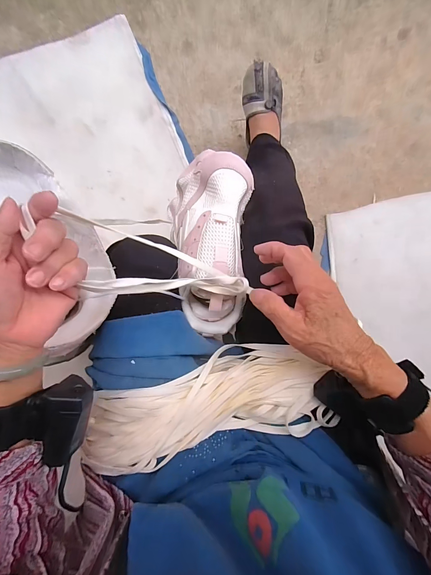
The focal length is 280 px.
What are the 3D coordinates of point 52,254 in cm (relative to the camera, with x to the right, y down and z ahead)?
(-12.7, -2.6, 21.9)

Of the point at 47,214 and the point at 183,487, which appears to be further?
the point at 183,487

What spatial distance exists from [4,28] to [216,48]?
0.639 m

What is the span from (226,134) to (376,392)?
28.84 inches

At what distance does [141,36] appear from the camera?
79.2cm

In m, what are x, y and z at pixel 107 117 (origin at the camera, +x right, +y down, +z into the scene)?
(-0.296, -0.468, 0.777)

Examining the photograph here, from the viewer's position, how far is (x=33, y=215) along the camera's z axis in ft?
0.748

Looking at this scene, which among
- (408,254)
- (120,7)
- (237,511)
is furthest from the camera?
(120,7)

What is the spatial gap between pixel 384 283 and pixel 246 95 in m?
0.561

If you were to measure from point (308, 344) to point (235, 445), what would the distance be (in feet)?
0.503

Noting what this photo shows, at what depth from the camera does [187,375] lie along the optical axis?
33.8 cm

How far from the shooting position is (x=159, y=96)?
77.1 cm

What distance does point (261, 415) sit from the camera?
319 millimetres

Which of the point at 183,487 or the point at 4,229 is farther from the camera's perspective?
the point at 183,487

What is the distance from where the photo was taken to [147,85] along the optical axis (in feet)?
2.544

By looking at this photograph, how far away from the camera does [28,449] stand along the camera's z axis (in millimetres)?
224

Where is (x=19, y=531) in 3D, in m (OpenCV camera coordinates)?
(-0.157, 0.195, 0.227)

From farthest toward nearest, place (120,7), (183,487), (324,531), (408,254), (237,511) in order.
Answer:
1. (120,7)
2. (408,254)
3. (183,487)
4. (237,511)
5. (324,531)

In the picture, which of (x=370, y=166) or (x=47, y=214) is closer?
(x=47, y=214)

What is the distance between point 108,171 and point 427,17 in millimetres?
973

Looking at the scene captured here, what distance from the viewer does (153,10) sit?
80.4cm

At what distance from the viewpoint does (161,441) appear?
1.029 feet

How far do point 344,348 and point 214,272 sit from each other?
152mm
